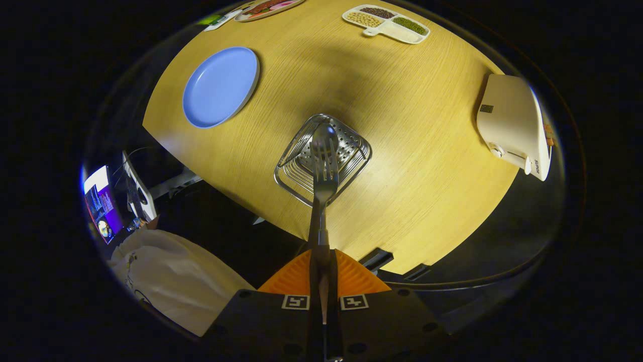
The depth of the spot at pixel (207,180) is 316 millimeters.
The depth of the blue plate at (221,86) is 213 millimeters.
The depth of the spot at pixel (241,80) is 207 millimeters.
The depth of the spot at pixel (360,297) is 62 millimeters.
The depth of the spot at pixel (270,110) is 238 millimeters.
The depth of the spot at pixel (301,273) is 96 millimeters.
